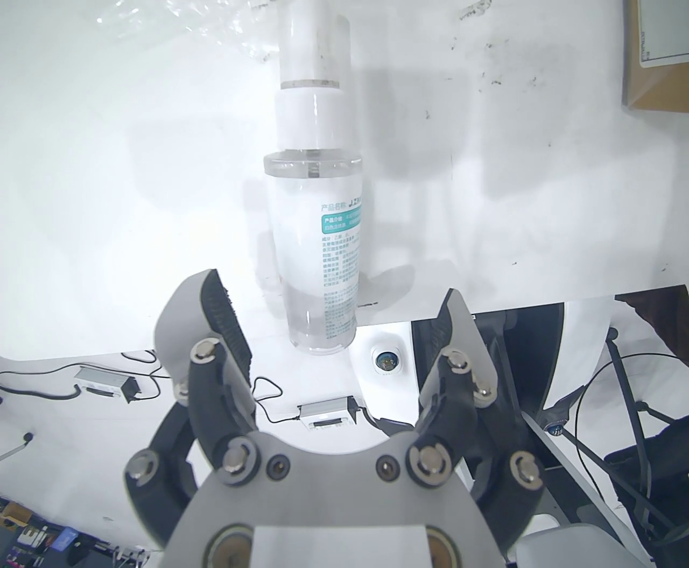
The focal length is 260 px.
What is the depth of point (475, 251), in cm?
14.1
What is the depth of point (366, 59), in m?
0.10
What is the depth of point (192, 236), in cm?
14.0
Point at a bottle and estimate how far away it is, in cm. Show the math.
Location: (314, 188)
Endpoints: (270, 178), (361, 174)
Span in pixels = sqrt((361 - 270)**2 + (178 - 174)**2) = 91 px
Actual span ~ 3.3 cm
Distance from the camera = focal length * actual span / span in pixels = 260 * 3.3 / 91 = 9.4 cm
